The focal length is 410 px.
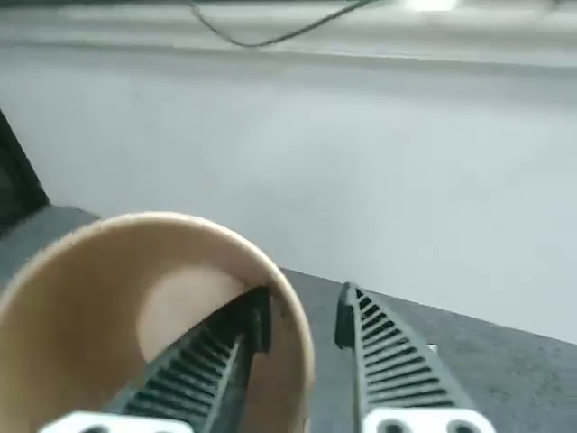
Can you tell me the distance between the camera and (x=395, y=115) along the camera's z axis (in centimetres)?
29.4

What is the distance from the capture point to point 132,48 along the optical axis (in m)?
0.367

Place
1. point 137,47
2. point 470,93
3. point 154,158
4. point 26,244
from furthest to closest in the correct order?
point 26,244, point 154,158, point 137,47, point 470,93

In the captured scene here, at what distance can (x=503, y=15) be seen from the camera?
0.668ft

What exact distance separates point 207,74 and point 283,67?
0.256 feet

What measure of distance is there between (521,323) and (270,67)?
12.17 inches

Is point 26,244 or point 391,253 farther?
point 26,244

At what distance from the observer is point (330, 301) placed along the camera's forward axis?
420mm

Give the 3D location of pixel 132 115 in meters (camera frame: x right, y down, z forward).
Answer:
(-0.175, -0.106, 0.429)

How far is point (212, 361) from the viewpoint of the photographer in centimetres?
9.6

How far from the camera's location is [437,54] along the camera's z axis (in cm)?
23.4

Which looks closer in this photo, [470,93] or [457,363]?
[470,93]

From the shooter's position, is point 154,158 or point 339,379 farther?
point 154,158

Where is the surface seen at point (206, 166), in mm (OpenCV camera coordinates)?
(-97, -53, 425)

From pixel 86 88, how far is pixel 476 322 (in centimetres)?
46.1

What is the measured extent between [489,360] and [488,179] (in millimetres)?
164

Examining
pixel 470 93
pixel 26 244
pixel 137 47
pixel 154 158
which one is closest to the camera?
pixel 470 93

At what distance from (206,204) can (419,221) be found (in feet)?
0.787

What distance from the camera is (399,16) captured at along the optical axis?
8.87 inches

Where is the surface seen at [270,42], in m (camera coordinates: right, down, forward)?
(-0.019, -0.116, 0.273)

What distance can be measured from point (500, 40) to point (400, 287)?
0.252 metres

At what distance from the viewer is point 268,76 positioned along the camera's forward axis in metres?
0.322

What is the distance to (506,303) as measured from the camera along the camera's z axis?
0.358 m
